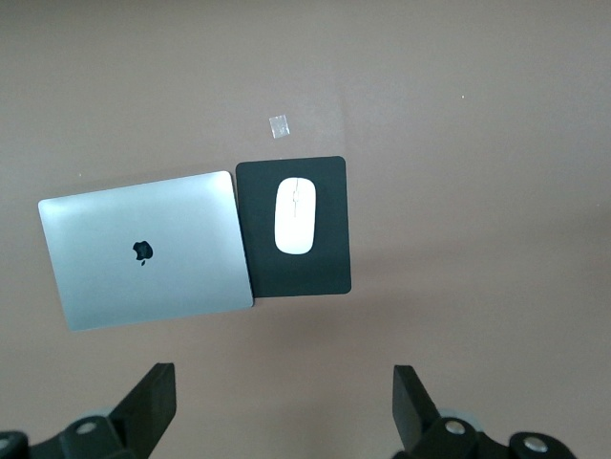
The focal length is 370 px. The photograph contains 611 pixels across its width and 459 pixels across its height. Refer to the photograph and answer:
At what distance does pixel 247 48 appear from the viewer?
1.718 feet

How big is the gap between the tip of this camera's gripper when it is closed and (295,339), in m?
0.431

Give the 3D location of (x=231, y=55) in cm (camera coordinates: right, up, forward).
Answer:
(-11.0, 25.4, 52.6)

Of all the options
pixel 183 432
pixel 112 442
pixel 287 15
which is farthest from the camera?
pixel 183 432

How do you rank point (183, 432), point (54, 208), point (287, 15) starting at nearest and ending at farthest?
point (287, 15) < point (54, 208) < point (183, 432)

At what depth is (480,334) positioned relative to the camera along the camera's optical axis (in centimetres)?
57.0

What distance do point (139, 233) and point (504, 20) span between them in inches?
23.70

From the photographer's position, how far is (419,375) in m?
0.583

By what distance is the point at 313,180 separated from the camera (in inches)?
21.45

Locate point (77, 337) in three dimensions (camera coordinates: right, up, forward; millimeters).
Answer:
(-376, -168, 597)

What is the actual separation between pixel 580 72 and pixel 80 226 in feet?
2.482

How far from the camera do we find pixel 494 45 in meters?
0.510

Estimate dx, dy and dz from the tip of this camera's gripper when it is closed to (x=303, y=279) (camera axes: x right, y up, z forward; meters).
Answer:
(0.002, -0.008, 0.402)

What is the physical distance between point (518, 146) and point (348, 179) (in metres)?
0.248

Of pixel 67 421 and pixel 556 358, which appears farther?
pixel 67 421

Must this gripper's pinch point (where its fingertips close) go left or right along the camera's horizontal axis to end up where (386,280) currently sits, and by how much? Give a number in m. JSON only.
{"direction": "right", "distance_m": 0.129}

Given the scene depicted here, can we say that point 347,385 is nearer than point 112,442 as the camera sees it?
No

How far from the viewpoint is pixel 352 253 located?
56.0 cm

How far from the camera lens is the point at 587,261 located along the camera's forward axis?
1.796 ft

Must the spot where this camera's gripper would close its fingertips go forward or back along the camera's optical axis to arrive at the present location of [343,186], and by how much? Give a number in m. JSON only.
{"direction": "forward", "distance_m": 0.380}

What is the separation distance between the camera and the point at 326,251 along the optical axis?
22.00 inches

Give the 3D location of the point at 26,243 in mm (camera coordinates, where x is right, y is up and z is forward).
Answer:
(-445, -15, 578)

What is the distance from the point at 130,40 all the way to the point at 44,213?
0.288 meters

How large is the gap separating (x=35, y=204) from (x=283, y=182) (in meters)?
0.388

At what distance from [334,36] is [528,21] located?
0.266 meters

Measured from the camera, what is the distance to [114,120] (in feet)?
1.790

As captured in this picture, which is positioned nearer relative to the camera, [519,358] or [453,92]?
[453,92]
